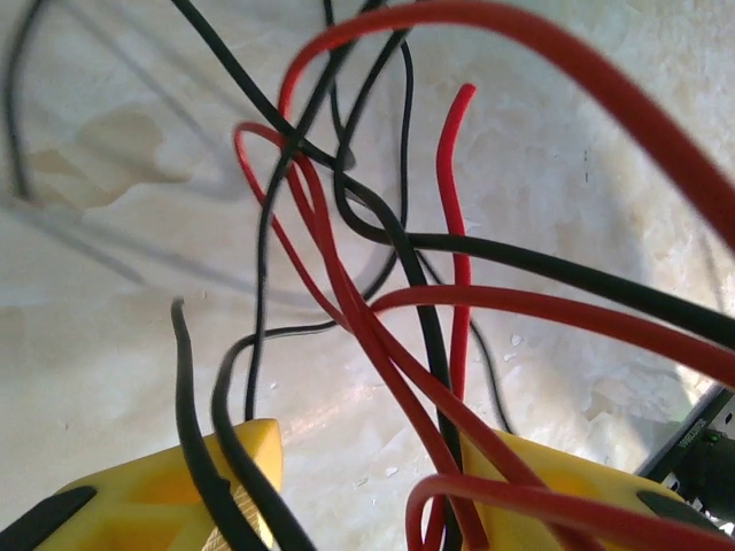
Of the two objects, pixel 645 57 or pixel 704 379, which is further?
pixel 704 379

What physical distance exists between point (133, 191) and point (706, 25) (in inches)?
19.03

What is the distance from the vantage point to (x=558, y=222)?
0.894 feet

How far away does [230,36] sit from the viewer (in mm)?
165

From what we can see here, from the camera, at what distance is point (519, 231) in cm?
25.3

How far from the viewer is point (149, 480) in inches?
2.70

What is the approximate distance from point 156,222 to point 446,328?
0.139m

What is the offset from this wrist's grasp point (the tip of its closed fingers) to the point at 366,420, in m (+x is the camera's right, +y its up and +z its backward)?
(0.002, -0.028, -0.104)

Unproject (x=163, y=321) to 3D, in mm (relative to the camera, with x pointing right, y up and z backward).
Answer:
(-67, -14, -153)

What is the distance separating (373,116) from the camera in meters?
0.200

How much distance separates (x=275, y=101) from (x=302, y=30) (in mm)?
34

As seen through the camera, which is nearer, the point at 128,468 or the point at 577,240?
the point at 128,468

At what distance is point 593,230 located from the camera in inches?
11.52

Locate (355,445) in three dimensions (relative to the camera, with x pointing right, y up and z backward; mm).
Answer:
(-2, -72, -194)

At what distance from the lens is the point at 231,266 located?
16.5cm

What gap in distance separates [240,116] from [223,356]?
0.089 m

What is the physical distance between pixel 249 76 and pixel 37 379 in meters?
0.125

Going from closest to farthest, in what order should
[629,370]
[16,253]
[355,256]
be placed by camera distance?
[16,253]
[355,256]
[629,370]

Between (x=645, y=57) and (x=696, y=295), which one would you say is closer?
(x=645, y=57)

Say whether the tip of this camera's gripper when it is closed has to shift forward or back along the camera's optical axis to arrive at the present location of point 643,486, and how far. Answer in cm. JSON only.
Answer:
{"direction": "back", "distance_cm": 2.7}

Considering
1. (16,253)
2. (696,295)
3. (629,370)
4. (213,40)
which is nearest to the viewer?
(16,253)

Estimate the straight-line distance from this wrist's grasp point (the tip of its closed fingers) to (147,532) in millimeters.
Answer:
45

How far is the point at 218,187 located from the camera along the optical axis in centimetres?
16.3

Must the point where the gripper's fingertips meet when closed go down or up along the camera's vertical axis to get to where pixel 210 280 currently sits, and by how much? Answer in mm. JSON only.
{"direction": "up", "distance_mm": 34}

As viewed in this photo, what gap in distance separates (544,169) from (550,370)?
0.119m

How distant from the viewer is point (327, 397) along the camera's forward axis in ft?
0.613

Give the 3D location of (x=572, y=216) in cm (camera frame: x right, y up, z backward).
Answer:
(13.2, 3.9, -28.0)
